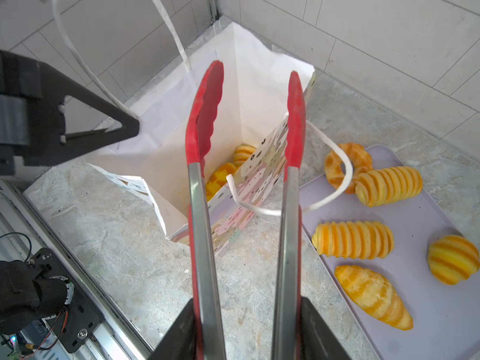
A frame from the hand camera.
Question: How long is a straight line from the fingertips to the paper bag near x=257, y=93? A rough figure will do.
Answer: Roughly 259 millimetres.

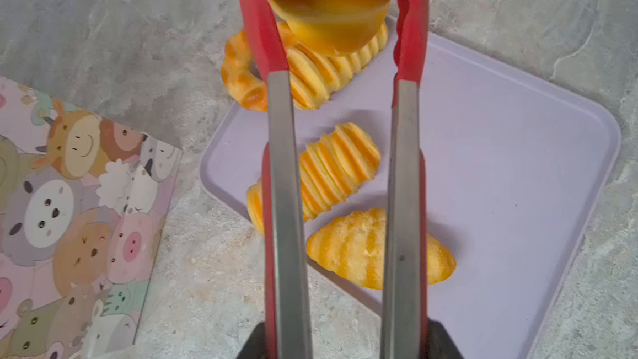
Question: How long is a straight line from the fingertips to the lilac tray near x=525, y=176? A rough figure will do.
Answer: Roughly 321 millimetres.

